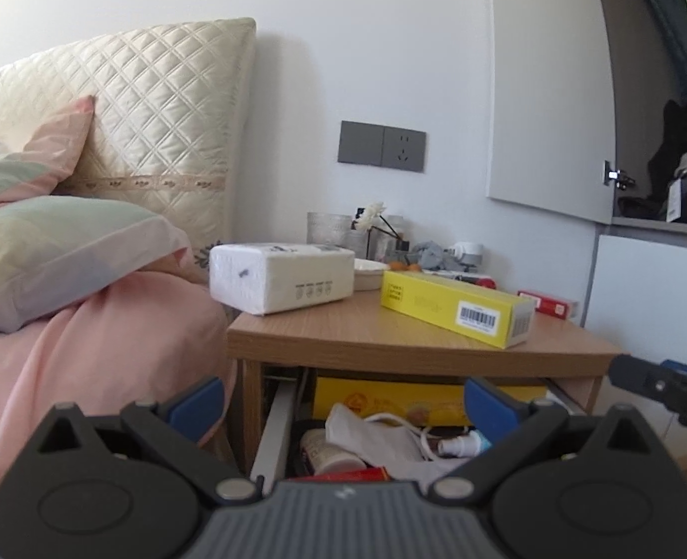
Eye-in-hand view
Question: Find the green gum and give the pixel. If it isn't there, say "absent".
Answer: absent

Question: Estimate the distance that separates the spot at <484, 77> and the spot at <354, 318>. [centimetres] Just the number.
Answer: 66.0

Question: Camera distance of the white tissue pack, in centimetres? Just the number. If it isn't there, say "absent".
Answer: 33.3

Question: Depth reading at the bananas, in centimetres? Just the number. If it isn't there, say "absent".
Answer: absent

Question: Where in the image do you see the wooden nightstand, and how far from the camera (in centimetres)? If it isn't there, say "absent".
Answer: <401, 341>, 29.9 cm

